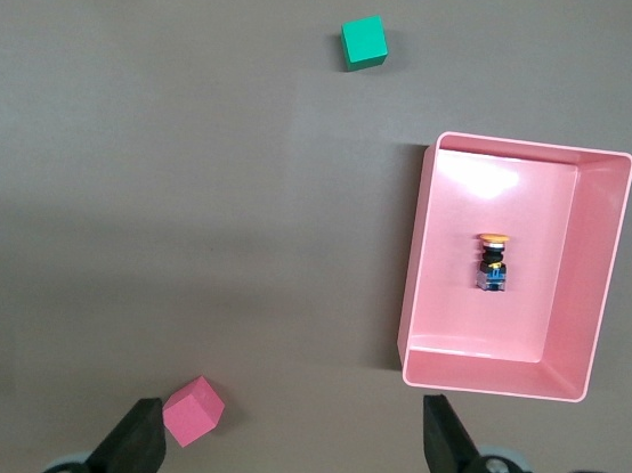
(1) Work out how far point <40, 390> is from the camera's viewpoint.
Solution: Approx. 68.1 cm
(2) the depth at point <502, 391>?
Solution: Approx. 56.5 cm
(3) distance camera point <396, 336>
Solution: Approx. 65.6 cm
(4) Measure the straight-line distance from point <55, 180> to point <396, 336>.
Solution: Approx. 54.5 cm
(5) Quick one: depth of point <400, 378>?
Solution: Approx. 66.5 cm
